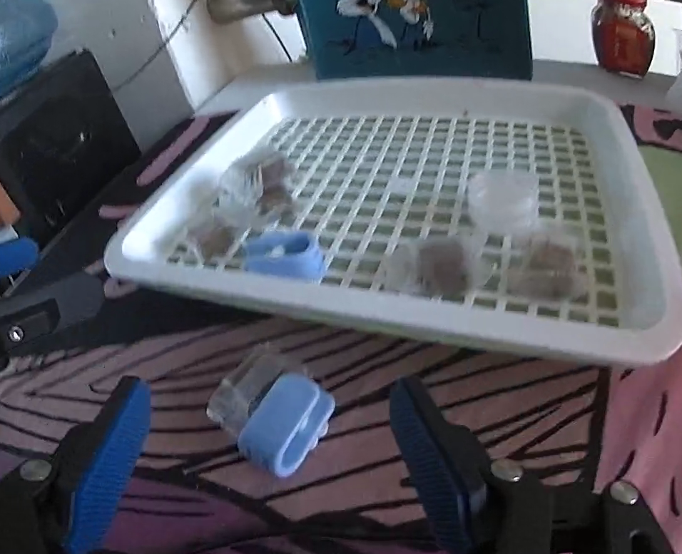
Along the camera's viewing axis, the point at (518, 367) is 18.5 cm out.
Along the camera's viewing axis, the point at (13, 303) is 11.7 cm out.
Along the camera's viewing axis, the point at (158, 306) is 25.4 cm out.
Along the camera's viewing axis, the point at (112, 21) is 45.0 cm out.
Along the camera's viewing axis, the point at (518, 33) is 38.1 cm out.
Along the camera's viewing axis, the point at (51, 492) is 6.2 cm out.
